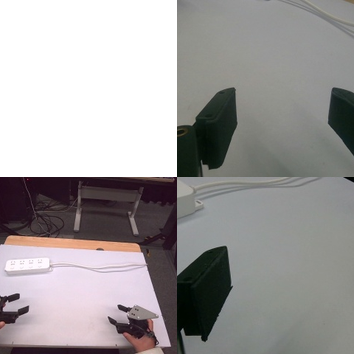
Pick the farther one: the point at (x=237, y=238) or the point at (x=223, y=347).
The point at (x=237, y=238).
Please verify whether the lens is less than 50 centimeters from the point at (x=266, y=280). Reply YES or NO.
YES.
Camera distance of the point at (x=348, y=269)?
25.4 centimeters.
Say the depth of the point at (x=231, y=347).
15.7 centimeters.
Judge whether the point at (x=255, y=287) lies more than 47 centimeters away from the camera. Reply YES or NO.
NO.
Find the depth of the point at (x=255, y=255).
24.3 centimeters.
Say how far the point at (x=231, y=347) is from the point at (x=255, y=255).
12.1 centimeters.
